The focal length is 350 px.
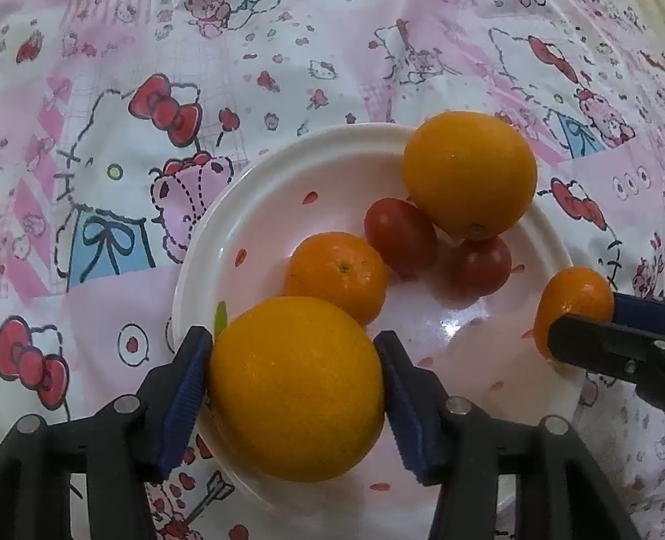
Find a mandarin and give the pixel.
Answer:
(338, 274)

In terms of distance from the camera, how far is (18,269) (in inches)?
4.90

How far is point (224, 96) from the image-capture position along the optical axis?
176 millimetres

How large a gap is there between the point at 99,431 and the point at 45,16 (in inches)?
12.68

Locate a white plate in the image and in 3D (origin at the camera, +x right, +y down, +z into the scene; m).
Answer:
[197,246], at (-0.055, -0.009, 0.138)

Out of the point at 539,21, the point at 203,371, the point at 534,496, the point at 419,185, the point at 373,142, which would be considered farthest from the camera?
the point at 539,21

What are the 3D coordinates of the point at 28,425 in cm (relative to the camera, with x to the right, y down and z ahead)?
(-7.1, 4.0, 5.5)

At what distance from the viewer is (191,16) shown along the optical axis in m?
0.211

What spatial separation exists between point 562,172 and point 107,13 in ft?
1.202

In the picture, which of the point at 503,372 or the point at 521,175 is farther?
the point at 503,372

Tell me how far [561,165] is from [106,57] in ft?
1.096

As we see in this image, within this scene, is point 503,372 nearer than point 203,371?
No

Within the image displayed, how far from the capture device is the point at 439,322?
0.554 ft

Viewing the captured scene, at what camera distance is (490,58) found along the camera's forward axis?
22.8 centimetres

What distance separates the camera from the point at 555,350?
12.0 centimetres

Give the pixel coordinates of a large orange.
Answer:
(295, 389)

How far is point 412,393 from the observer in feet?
0.288

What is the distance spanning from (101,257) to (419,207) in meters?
0.150

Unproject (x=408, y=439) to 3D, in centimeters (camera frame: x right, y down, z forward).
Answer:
(2.0, 4.2, 7.9)

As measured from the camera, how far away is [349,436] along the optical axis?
8.8cm
